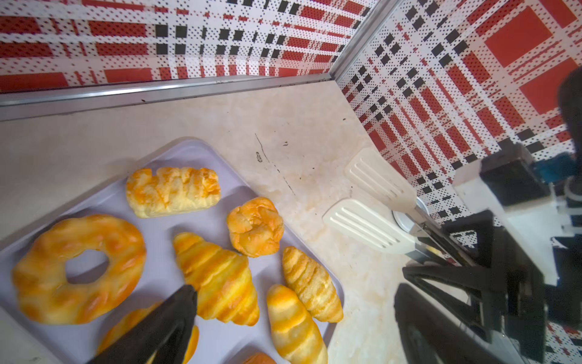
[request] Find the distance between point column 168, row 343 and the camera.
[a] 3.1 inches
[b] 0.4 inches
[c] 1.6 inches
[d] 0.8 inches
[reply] a
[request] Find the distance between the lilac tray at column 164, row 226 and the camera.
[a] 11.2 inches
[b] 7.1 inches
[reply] a
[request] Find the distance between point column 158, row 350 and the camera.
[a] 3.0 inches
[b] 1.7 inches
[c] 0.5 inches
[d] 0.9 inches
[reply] a
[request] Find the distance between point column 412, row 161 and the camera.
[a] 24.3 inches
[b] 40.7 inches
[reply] a
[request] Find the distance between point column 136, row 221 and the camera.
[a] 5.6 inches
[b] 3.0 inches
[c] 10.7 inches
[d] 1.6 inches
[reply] c
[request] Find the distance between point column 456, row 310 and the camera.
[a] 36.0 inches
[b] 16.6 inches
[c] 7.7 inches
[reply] c
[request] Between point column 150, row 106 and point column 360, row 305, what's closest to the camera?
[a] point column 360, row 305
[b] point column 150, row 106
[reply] b
